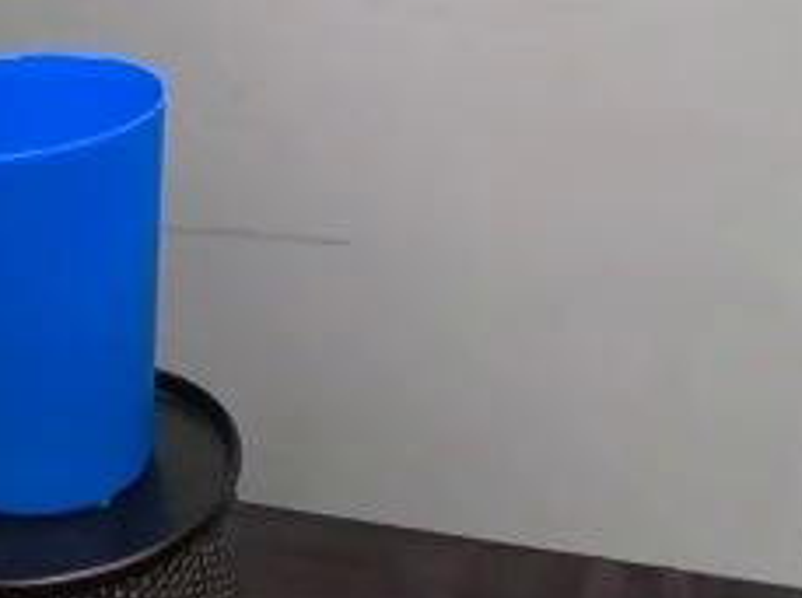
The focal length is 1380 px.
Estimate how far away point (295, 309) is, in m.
0.761
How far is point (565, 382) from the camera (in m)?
0.733
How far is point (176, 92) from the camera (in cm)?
72.2
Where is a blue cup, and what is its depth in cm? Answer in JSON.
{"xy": [5, 169], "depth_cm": 23.6}
